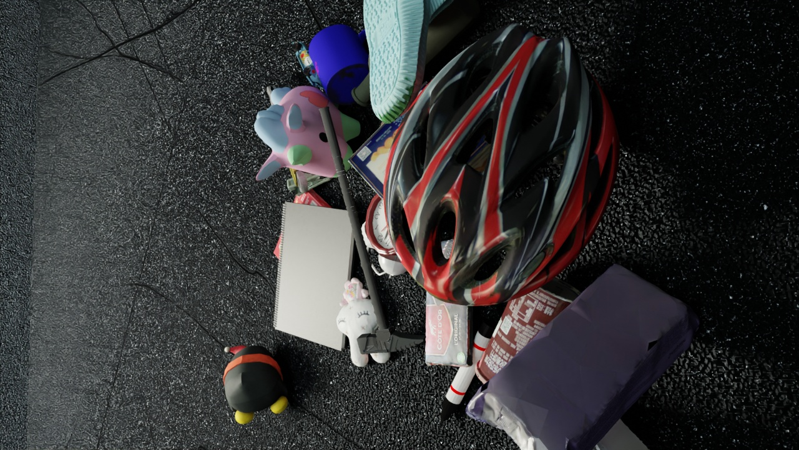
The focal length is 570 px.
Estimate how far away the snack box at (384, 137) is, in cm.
70.2
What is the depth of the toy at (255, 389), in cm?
95.0
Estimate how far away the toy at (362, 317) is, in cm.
80.6
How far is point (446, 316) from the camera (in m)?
0.687
